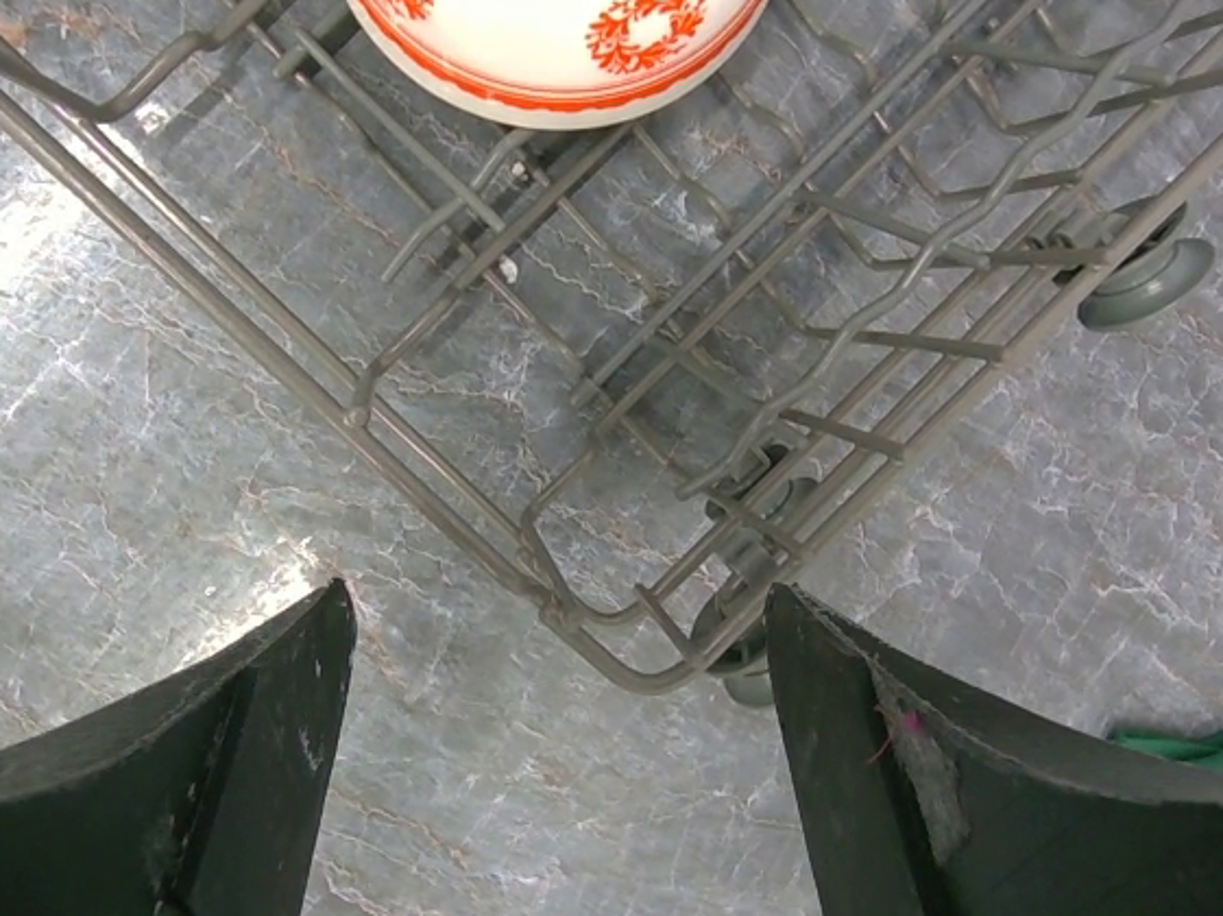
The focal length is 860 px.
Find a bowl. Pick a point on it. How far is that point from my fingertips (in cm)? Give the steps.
Where the fingertips would meet: pixel (558, 608), depth ≈ 14.9 cm
Bowl: pixel (554, 29), depth ≈ 17.7 cm
Forward = object depth - fingertip depth = 17.7 - 14.9 = 2.8 cm
Right of the fingertips ≈ -0.1 cm
Down from the fingertips ≈ -11.7 cm
Straight-line distance = √(forward² + right² + down²) = √(2.8² + (-0.1)² + (-11.7)²) = 12.0 cm
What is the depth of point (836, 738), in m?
0.111
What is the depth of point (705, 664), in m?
0.178
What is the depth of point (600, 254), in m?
0.248
